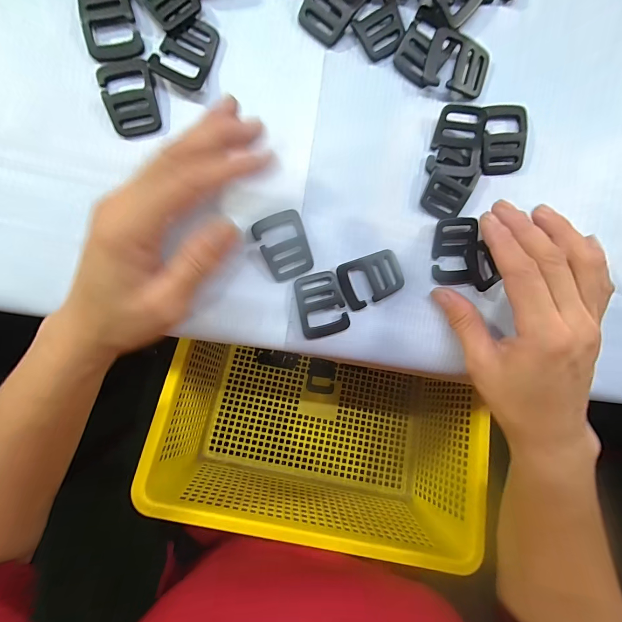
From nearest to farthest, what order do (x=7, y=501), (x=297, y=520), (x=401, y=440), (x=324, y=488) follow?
(x=7, y=501)
(x=297, y=520)
(x=324, y=488)
(x=401, y=440)

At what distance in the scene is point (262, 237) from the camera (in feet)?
0.69

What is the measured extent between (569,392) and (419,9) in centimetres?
25.0

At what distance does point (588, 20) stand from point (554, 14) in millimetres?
25

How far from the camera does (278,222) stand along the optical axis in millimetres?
209

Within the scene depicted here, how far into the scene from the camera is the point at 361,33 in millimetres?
195

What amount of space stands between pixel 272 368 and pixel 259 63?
29.6 centimetres

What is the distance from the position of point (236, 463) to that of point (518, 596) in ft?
0.89

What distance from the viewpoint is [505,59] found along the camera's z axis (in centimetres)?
20.8

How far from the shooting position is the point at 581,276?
18.1 cm

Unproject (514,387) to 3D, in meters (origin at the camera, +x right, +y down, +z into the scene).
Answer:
(0.118, 0.044, 0.180)

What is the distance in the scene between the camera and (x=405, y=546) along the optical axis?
27.1cm

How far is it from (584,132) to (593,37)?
0.06m

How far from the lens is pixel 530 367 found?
17.1 cm

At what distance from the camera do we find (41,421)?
0.574 feet

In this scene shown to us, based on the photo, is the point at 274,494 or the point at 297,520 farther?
the point at 274,494

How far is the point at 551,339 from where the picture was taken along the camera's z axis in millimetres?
164

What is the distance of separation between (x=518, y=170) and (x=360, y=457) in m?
0.32

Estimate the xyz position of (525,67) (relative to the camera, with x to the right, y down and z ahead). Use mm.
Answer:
(146, -165, 211)

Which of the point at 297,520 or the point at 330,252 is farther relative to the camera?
the point at 297,520

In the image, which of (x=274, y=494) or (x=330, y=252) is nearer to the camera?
(x=330, y=252)

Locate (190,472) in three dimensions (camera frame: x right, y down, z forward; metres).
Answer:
(-0.121, 0.163, 0.315)

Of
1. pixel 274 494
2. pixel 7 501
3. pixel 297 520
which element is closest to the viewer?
pixel 7 501
